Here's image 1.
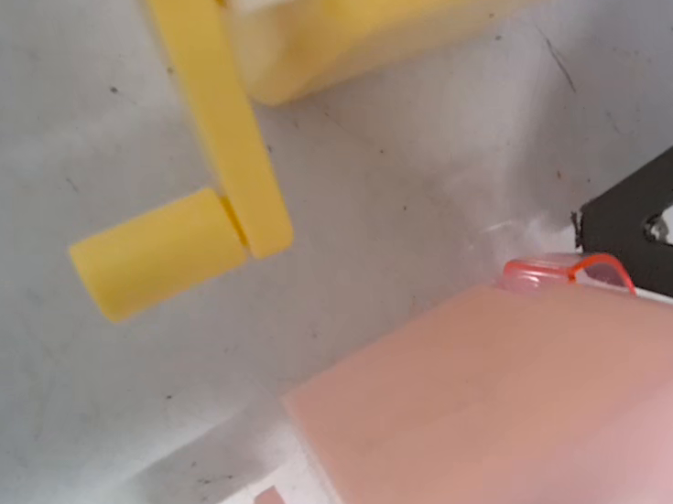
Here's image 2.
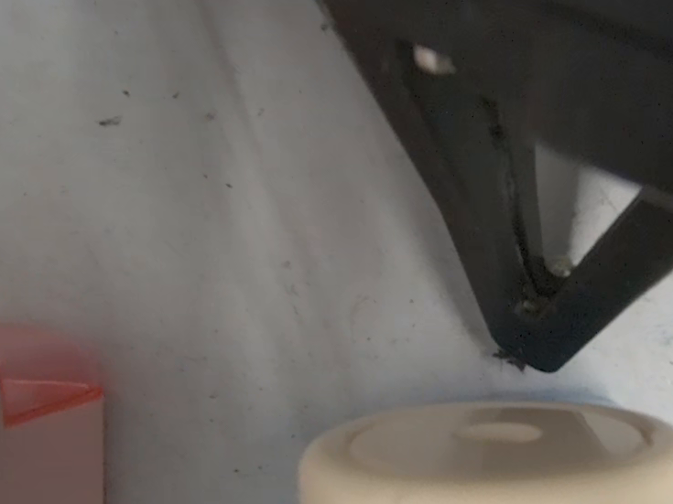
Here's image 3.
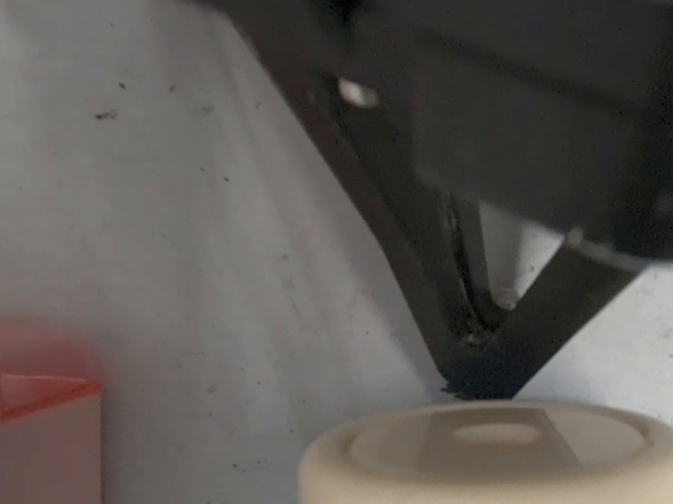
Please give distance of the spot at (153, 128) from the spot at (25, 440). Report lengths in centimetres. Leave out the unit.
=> 6
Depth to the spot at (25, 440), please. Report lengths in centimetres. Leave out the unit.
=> 12
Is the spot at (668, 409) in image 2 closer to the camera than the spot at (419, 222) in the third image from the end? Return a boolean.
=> True
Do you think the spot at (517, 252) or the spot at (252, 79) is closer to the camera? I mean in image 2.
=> spot at (517, 252)
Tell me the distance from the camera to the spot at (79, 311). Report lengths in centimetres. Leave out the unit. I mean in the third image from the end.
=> 12
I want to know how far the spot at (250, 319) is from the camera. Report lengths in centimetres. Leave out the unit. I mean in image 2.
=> 14
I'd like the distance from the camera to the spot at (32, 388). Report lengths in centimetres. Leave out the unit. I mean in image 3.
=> 13
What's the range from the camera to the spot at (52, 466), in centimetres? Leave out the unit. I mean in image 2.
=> 13
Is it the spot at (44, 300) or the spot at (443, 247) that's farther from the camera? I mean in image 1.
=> spot at (443, 247)
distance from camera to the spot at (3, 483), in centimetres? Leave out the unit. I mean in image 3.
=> 12
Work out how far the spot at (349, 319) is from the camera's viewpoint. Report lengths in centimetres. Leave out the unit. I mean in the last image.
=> 13
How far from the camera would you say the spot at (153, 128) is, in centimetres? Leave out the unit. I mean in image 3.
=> 14
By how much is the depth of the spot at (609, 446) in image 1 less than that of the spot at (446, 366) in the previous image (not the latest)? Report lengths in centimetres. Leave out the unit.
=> 6
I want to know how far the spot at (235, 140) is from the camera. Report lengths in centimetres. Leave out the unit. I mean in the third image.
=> 14
